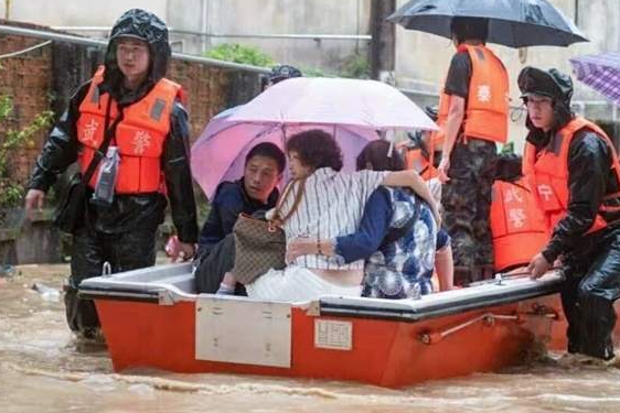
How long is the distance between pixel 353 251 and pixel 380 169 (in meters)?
0.51

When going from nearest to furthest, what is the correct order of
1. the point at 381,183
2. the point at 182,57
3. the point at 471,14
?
1. the point at 381,183
2. the point at 471,14
3. the point at 182,57

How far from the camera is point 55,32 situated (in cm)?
1418

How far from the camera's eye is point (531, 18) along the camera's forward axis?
9.88 meters

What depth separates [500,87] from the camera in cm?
978

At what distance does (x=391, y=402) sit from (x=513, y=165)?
9.10 feet

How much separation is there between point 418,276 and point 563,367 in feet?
4.44

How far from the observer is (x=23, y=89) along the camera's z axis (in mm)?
14012

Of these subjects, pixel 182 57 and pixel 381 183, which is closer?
pixel 381 183

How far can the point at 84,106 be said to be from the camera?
342 inches

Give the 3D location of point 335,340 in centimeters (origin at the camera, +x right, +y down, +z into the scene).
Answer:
(12, 64, 738)

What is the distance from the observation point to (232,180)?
8.91 meters

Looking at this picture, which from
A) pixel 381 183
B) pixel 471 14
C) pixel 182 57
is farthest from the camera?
pixel 182 57

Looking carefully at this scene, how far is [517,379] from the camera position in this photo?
8187 millimetres

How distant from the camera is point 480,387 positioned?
7871mm

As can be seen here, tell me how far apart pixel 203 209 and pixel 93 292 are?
8.59m

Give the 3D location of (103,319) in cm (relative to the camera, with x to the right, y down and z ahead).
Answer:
(-105, 58, 788)

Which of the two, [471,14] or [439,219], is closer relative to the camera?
[439,219]

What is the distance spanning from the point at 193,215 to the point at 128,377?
4.41ft

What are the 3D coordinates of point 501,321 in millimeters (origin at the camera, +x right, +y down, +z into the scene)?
(1036, 621, 8328)

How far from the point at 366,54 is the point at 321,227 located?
13314mm

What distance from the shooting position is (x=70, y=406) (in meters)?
6.98

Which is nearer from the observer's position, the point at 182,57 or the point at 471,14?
the point at 471,14
